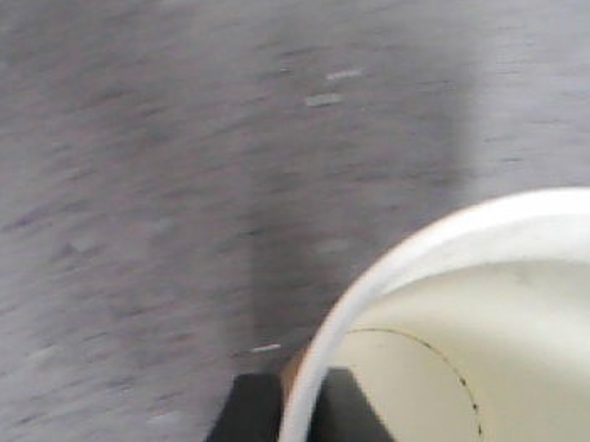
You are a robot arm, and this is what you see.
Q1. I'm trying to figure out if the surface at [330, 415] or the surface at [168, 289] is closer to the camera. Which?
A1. the surface at [330, 415]

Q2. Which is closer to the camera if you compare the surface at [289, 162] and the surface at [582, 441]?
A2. the surface at [582, 441]

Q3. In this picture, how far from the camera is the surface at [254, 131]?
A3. about 25.2 centimeters

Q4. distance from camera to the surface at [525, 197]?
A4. about 10.5 centimeters

